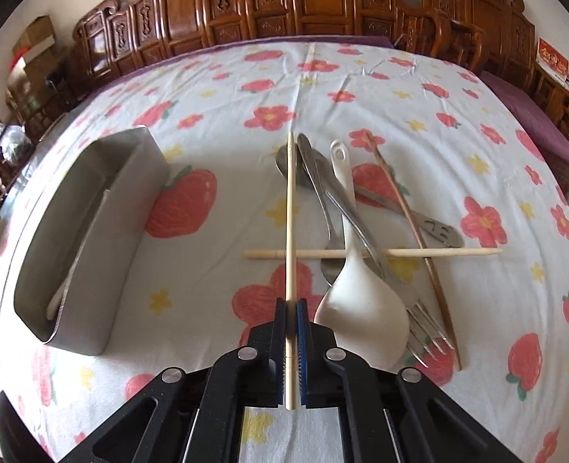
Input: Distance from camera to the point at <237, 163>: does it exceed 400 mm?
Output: No.
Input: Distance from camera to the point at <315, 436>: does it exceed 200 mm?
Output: No.
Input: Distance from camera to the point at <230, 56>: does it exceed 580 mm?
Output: No.
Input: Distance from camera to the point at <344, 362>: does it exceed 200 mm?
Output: No.
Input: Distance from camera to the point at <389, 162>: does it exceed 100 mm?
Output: Yes.
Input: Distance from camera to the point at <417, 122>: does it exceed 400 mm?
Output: No.
